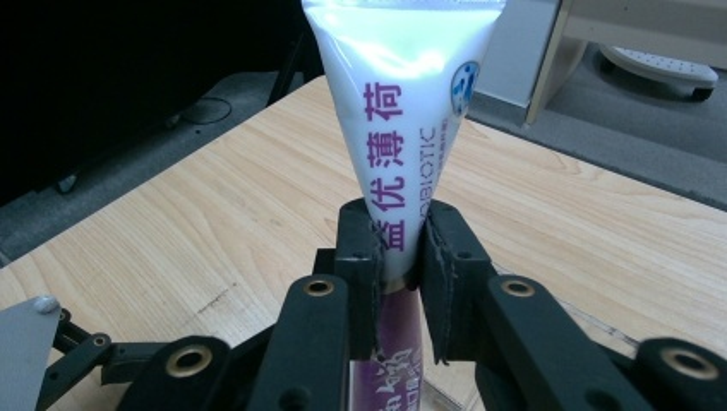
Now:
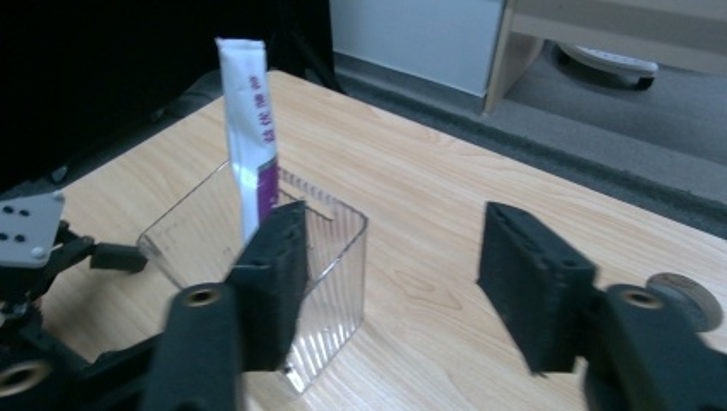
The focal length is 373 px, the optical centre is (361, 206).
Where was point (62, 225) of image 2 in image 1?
[62, 317]
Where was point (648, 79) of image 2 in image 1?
[707, 90]
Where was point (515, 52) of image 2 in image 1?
[561, 58]
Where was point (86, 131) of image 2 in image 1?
[97, 137]
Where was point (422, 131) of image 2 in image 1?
[550, 156]
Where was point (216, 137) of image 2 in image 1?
[271, 160]
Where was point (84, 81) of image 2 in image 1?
[97, 84]
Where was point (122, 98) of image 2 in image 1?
[136, 103]
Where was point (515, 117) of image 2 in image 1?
[560, 129]
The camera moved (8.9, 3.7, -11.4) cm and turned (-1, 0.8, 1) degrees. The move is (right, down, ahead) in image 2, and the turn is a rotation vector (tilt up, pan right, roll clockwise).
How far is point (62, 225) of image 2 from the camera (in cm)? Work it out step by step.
Same point in image 1: (62, 317)
Lens distortion: small
Without the rotation = (62, 317) rotated by (1, -0.8, -1) degrees = (57, 316)
Parallax in y = 316 - 225 = 91 px
Pixels from centre = 316 - 206 = 110 px
Depth = (focal length × move down - pixels from centre × move ahead) / parallax = (373 × 3.7 - 110 × (-11.4)) / 91 = (1380.1 - (-1254)) / 91 = 2634.1 / 91 = 28.9 cm
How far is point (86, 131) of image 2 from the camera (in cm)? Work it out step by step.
Same point in image 1: (97, 137)
Lens distortion: small
Without the rotation = (97, 137) rotated by (1, -0.8, -1) degrees = (87, 134)
Parallax in y = 134 - 131 = 3 px, too small to triangulate
Depth ≈ 135.6 cm
